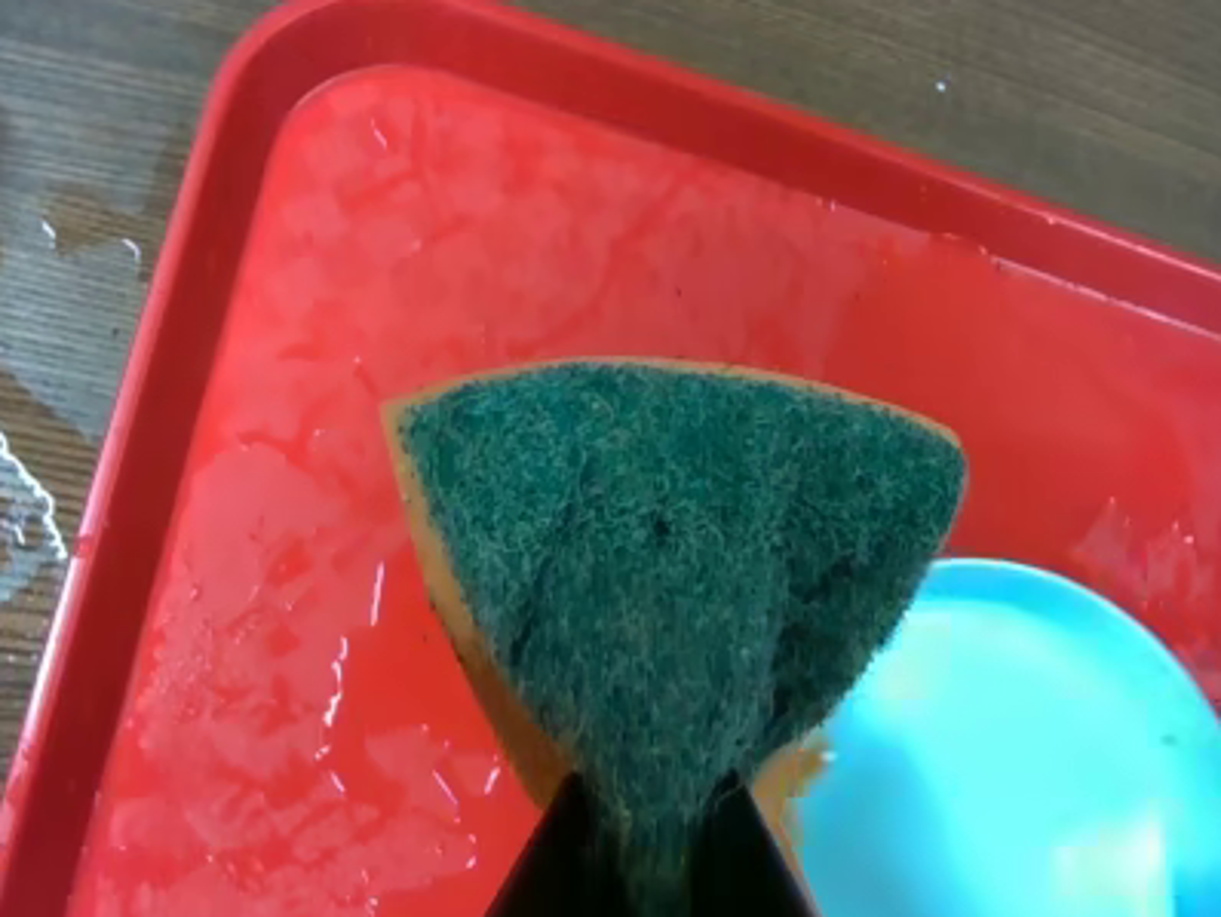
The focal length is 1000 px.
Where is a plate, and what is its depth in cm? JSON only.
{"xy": [1059, 805], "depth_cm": 27.5}
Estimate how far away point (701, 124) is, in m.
0.264
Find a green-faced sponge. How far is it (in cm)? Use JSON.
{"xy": [673, 556], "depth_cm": 9.4}
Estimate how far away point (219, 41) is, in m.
0.234
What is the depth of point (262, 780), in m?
0.205
